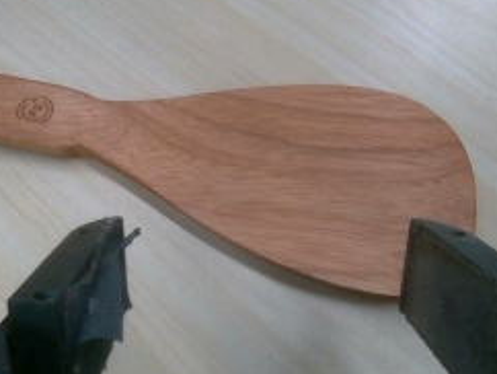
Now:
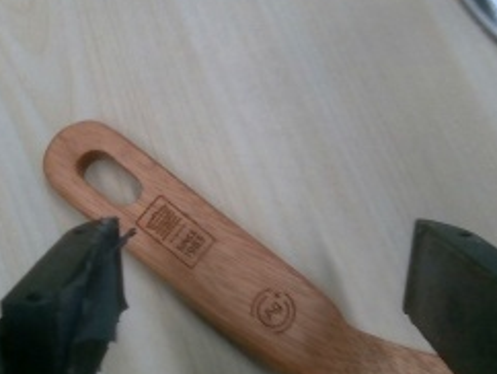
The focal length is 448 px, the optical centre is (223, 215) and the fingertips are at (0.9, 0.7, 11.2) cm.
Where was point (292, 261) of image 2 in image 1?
[38, 78]
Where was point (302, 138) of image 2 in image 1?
[32, 15]
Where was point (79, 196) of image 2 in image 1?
out of view
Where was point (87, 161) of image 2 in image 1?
out of view
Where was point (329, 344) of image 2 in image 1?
[87, 114]
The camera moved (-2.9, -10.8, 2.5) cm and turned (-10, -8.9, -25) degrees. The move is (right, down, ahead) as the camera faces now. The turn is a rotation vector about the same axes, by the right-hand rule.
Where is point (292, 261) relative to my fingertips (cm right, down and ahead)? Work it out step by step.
In image 1: (38, 78)
Lens distortion: small
With the camera's turn undone = (38, 78) rotated by (10, 8.9, 25) degrees = (195, -59)
Disparity in y = -59 - 261 = -320 px
Pixels from centre = -59 - 215 = -274 px
Depth = (focal length * move down - pixels from centre * move ahead) / disparity = (448 * (-10.8) - (-274) * 2.5) / (-320) = (-4838.4 - (-685)) / (-320) = -4153.4 / (-320) = 13.0 cm
Right of the camera = (x - centre x) * depth / focal length = (292 - 223) * 13.0 / 448 = 2.0 cm
Down from the camera = (y - centre y) * depth / focal length = (261 - 215) * 13.0 / 448 = 1.3 cm
Offset = (right, down, depth) - fingertips = (2.0, 1.3, 13.0) - (0.9, 0.7, 11.2) = (1.1, 0.6, 1.8) cm
Is that point where the fingertips would close? maybe
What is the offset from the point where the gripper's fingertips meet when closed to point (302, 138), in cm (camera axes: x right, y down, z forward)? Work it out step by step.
In image 1: (32, 15)
Lens distortion: small
With the camera's turn undone = (32, 15) rotated by (10, 8.9, 25) degrees = (216, -130)
Disparity in y = -130 - 138 = -268 px
Pixels from centre = -130 - 215 = -345 px
Depth = (focal length * move down - pixels from centre * move ahead) / disparity = (448 * (-10.8) - (-345) * 2.5) / (-268) = (-4838.4 - (-862.5)) / (-268) = -3975.9 / (-268) = 14.8 cm
Right of the camera = (x - centre x) * depth / focal length = (302 - 223) * 14.8 / 448 = 2.6 cm
Down from the camera = (y - centre y) * depth / focal length = (138 - 215) * 14.8 / 448 = -2.5 cm
Offset = (right, down, depth) - fingertips = (2.6, -2.5, 14.8) - (0.9, 0.7, 11.2) = (1.7, -3.2, 3.6) cm
Is that point where the fingertips would close? no
